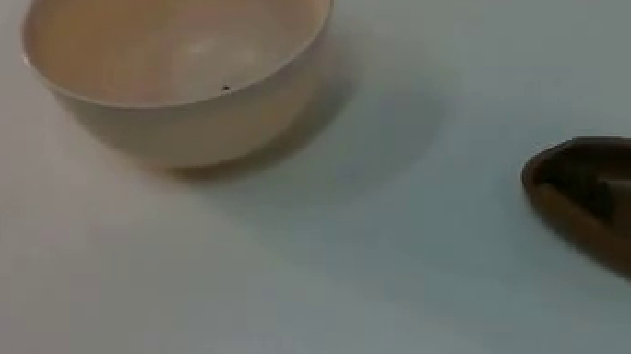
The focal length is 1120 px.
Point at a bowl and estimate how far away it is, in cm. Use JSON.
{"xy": [178, 35], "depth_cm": 61.0}
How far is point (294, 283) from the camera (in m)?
0.509
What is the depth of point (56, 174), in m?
0.564
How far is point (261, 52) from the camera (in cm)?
61.4
